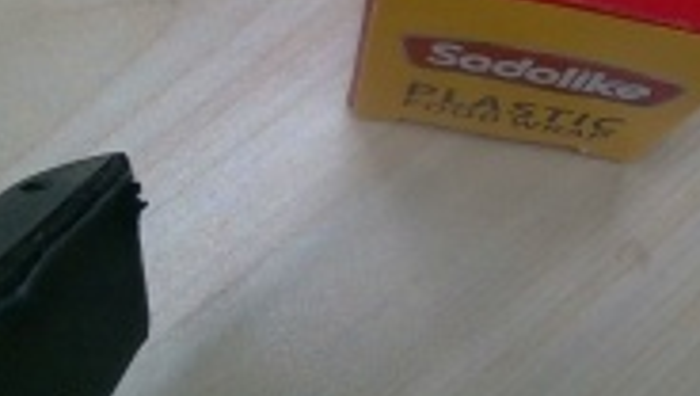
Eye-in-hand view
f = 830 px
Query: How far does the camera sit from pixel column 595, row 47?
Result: ~109 millimetres
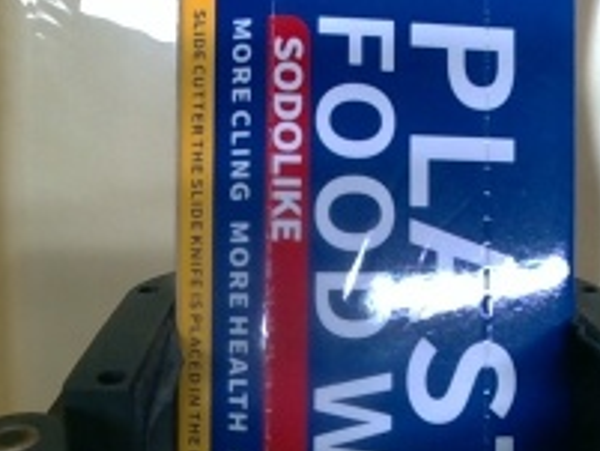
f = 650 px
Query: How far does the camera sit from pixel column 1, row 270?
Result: ~242 millimetres
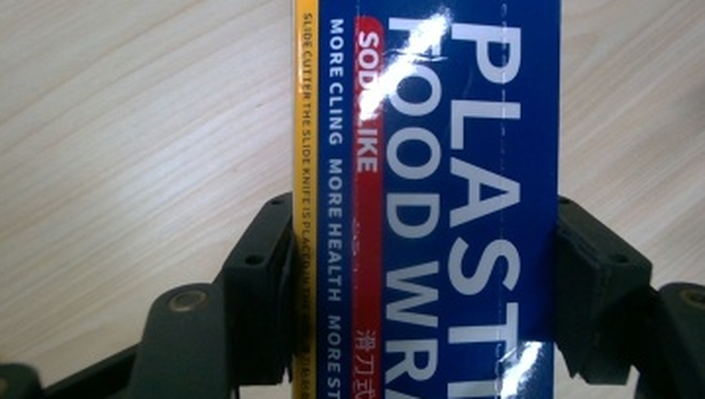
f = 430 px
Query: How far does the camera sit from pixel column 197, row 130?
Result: ~226 millimetres
